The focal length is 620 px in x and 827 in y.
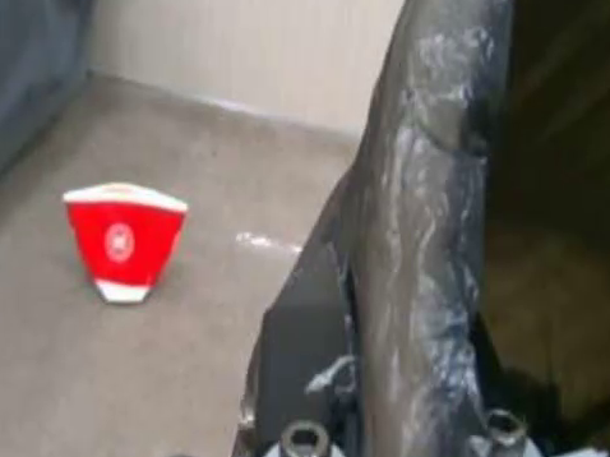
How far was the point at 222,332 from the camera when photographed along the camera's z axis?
2.688ft

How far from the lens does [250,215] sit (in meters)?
1.069

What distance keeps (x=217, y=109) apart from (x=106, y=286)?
63.4 centimetres

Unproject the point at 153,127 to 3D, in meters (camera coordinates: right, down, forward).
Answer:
(-0.300, -0.149, 1.240)

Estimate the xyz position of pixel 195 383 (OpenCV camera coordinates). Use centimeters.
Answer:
(-13.1, 14.1, 73.8)

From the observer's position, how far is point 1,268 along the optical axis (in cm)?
80.5

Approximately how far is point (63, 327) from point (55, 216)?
0.223 meters

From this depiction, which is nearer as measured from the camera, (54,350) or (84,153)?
(54,350)

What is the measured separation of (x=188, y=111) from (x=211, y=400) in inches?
27.88

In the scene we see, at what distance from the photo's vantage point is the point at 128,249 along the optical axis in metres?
0.799

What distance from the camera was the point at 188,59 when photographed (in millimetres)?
1341

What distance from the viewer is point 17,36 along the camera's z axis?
87.0 cm

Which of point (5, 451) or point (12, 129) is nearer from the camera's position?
point (5, 451)

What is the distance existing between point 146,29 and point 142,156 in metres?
0.281

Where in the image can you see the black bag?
(420,244)

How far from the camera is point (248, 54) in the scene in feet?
4.406

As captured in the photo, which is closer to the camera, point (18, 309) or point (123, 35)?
point (18, 309)

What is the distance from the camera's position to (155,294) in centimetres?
84.5
